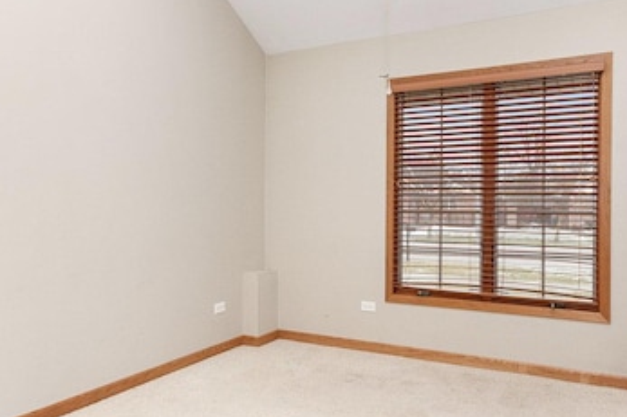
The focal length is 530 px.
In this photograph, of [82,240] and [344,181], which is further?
[344,181]

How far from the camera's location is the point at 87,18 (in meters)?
3.11

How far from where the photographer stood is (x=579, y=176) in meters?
3.56

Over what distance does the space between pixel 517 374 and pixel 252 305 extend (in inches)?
82.5

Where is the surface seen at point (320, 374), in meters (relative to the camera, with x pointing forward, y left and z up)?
(3.70, -0.05, -1.15)

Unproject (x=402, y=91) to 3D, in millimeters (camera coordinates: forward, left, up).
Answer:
(4179, -700, 926)

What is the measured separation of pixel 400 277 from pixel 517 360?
1.03 meters

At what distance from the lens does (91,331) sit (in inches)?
125

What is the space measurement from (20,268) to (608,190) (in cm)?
353

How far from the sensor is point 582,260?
11.7 feet

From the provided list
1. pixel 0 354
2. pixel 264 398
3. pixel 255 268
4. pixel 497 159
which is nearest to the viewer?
pixel 0 354

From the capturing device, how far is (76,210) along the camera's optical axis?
307cm

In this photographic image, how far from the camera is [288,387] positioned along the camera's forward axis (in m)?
3.44

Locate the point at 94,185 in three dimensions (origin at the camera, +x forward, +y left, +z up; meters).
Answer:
(3.17, 1.30, 0.14)

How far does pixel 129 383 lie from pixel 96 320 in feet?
1.61

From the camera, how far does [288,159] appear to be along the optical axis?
4620 mm

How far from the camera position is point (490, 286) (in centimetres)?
388

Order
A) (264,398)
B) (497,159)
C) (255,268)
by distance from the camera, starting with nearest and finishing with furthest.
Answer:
(264,398), (497,159), (255,268)

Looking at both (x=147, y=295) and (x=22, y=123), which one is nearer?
(x=22, y=123)

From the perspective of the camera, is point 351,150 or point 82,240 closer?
point 82,240

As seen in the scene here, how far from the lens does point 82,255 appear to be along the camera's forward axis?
3112mm

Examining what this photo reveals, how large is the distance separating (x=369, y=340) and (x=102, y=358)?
203cm

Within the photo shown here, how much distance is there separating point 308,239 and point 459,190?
1.33m
